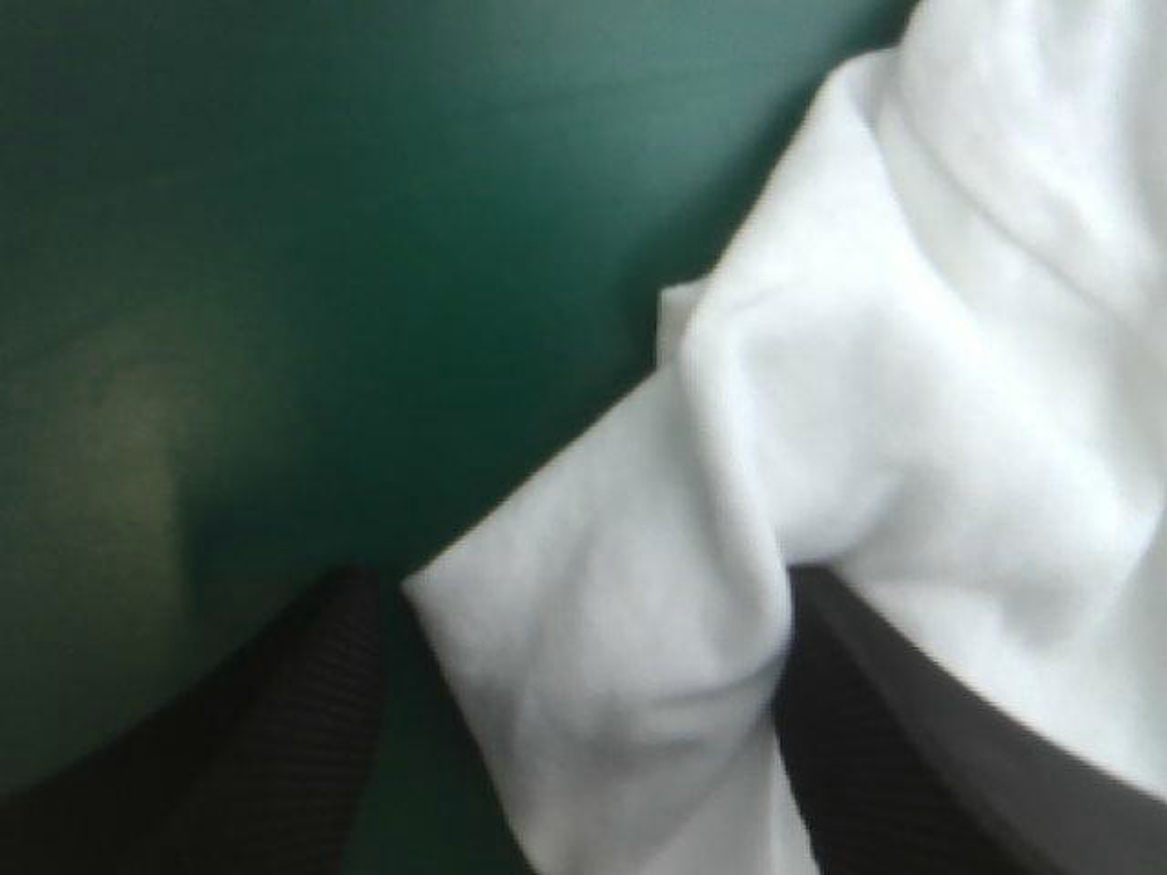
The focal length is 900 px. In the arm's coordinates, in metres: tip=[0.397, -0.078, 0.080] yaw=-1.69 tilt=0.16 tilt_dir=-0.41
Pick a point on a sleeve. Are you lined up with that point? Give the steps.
Sleeve: at (620, 677)
Where the gripper would land: (588, 629)
Error right in the picture ≈ 0.003 m
Error up in the picture ≈ -0.001 m
Picture right, in the arm's axes = (cos(yaw), sin(yaw)) = (cos(-1.69), sin(-1.69)) = (-0.119, -0.993)
Picture up, in the arm's axes = (-sin(yaw), cos(yaw)) = (0.993, -0.119)
Move = error right × picture right + error up × picture up = 0.003 × (-0.119, -0.993) + (-0.001) × (0.993, -0.119) = (-0.001, -0.003) m
New position = tip + move = (0.397, -0.078) + (-0.001, -0.003) = (0.396, -0.081) m
Length of the move = √((-0.001)² + (-0.003)²) = 0.003 m
Lined up (within 0.02 m)? 0.003 < 0.02, so yes
